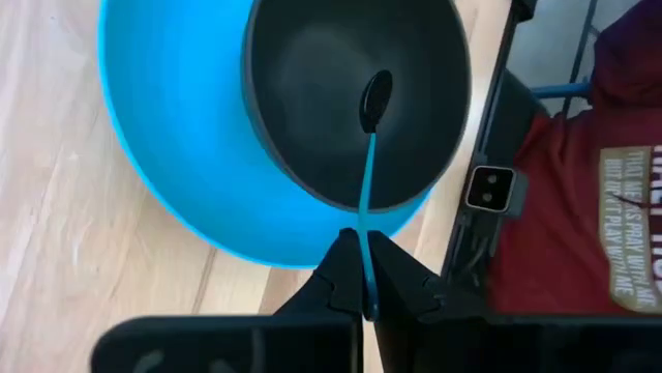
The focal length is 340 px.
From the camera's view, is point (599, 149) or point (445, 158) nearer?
point (445, 158)

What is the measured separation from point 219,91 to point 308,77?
0.190 ft

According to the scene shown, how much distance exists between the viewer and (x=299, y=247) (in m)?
0.234

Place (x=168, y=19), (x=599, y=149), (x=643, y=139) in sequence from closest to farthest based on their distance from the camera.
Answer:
(x=168, y=19) < (x=643, y=139) < (x=599, y=149)

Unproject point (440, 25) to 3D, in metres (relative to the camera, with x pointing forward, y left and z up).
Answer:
(0.211, -0.068, 0.104)

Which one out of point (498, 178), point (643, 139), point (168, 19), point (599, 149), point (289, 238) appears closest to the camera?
point (168, 19)

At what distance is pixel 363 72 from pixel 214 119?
10.2 centimetres

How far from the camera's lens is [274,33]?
18.5 centimetres

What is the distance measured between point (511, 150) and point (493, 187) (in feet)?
1.405

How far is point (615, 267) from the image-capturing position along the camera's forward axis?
55.7cm

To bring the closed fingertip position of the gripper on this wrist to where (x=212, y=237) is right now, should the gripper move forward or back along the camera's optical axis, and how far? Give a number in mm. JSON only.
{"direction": "forward", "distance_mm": 85}

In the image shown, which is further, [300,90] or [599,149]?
[599,149]

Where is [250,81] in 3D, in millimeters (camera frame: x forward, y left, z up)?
(150, 37, 49)

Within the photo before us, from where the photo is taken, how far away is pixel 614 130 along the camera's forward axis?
59.9 cm

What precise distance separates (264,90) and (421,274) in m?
0.151

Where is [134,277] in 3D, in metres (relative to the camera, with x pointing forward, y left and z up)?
(0.203, 0.122, -0.054)

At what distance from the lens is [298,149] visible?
0.653ft

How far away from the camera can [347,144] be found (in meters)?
0.221

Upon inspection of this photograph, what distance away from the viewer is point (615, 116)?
0.610 metres

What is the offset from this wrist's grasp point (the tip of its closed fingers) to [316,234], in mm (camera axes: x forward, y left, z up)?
(138, 23, -14)

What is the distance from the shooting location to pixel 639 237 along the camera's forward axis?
1.751 feet

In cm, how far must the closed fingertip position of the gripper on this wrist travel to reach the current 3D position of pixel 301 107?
12.3

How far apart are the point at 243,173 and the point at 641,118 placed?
0.693m

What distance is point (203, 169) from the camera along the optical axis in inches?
8.22

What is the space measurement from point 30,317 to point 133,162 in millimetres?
104

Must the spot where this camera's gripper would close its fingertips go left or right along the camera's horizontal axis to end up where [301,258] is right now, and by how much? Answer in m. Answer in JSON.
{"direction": "left", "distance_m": 0.032}
